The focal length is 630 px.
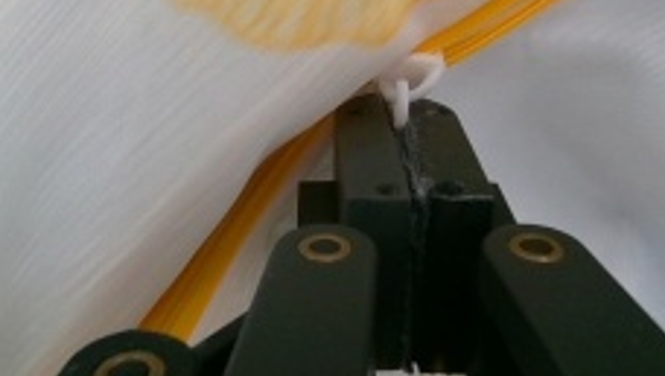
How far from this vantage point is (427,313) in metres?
0.09

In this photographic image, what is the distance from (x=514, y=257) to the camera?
0.244 feet

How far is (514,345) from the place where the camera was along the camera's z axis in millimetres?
67

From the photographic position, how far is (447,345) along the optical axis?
0.09 meters

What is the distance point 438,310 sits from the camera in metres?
0.09

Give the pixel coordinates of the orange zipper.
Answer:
[526, 10]

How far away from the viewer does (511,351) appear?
0.07 meters

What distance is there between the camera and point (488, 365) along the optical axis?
3.03 inches
